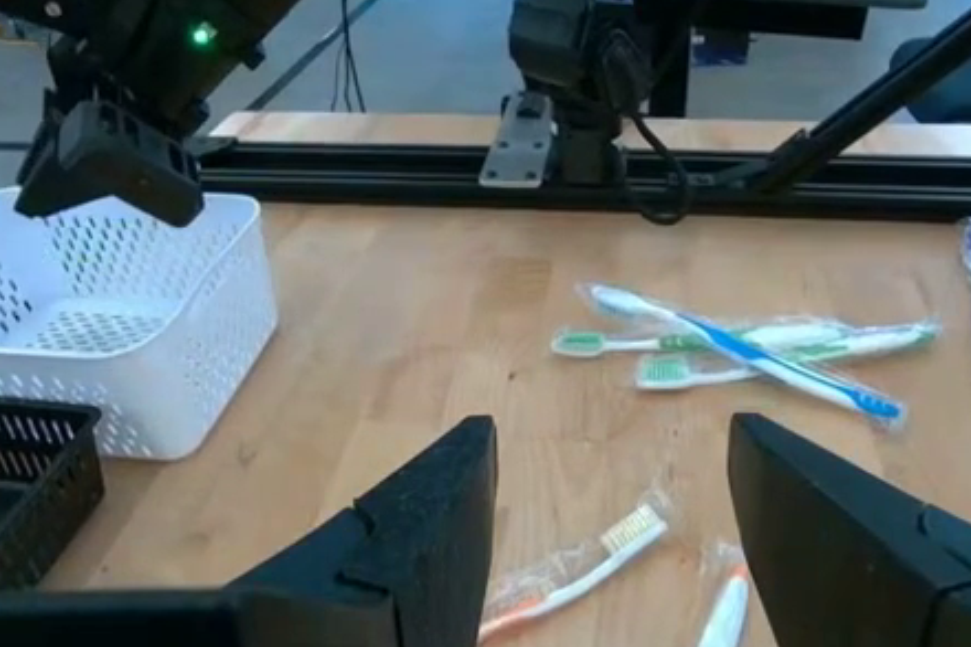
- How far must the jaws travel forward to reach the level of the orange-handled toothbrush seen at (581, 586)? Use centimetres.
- About 15.6 centimetres.
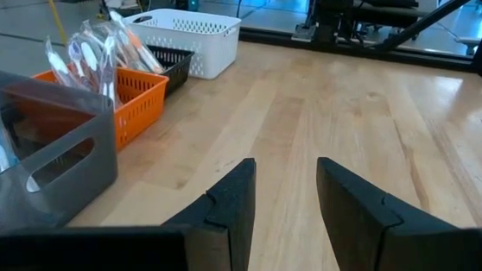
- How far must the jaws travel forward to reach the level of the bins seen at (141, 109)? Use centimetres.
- About 21.9 centimetres.
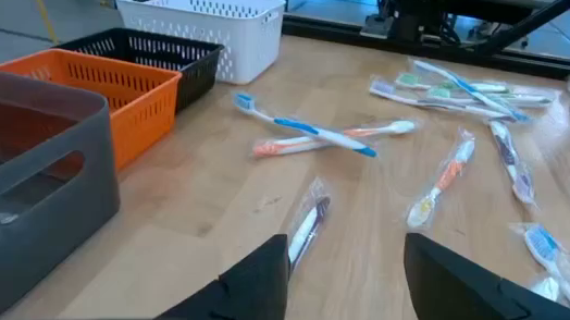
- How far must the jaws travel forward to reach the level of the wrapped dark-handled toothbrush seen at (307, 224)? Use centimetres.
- About 14.2 centimetres.
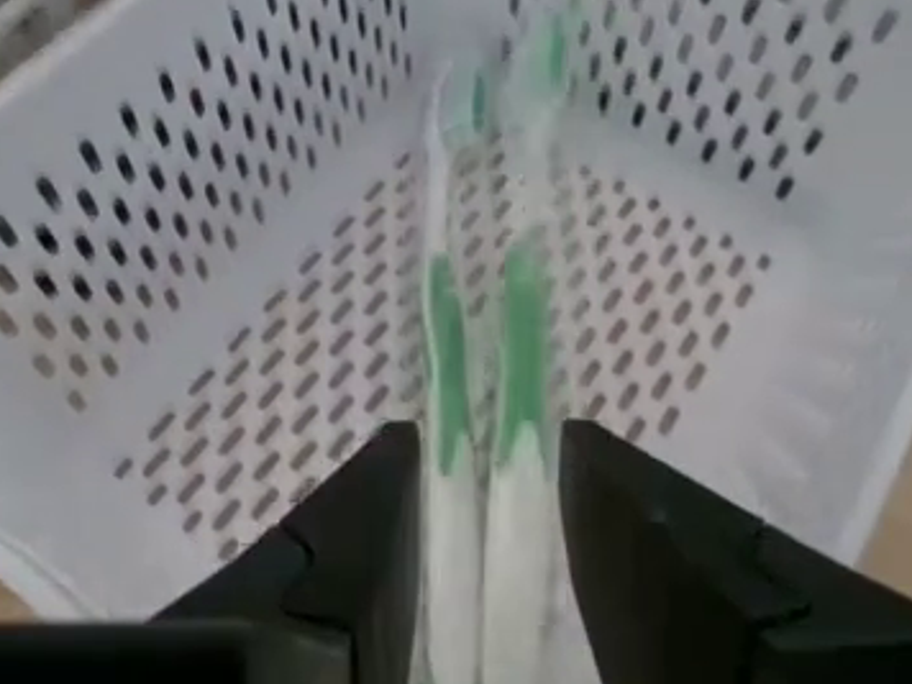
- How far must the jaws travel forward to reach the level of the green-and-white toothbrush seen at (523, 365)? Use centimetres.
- About 9.7 centimetres.
